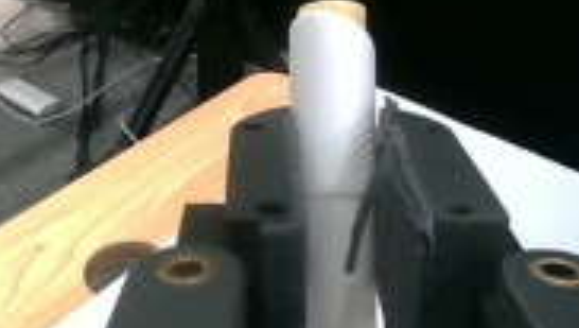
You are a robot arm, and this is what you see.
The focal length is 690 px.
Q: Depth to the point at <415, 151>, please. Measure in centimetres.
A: 9.9
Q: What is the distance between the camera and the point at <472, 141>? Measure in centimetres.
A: 49.9
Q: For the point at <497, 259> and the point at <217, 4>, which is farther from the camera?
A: point at <217, 4>
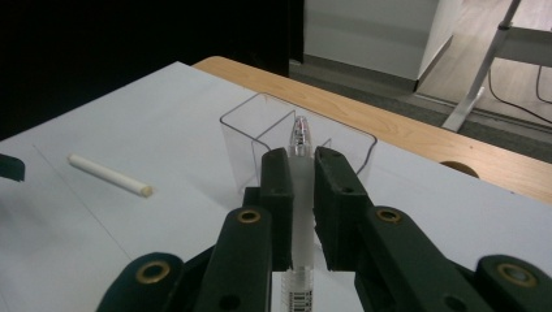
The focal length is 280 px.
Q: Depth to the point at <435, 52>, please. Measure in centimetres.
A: 167.9
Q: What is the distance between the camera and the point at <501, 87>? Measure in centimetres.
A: 154.9
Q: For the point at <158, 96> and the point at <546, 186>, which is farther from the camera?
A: point at <158, 96>
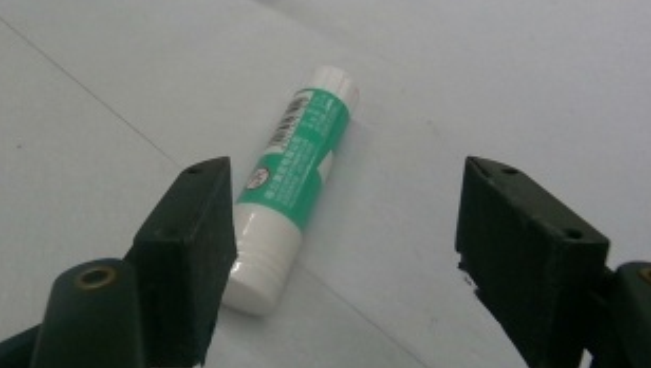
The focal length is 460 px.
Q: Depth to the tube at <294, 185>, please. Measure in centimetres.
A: 15.1
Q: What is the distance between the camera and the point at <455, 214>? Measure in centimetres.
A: 17.5
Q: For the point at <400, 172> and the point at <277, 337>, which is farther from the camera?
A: point at <400, 172>
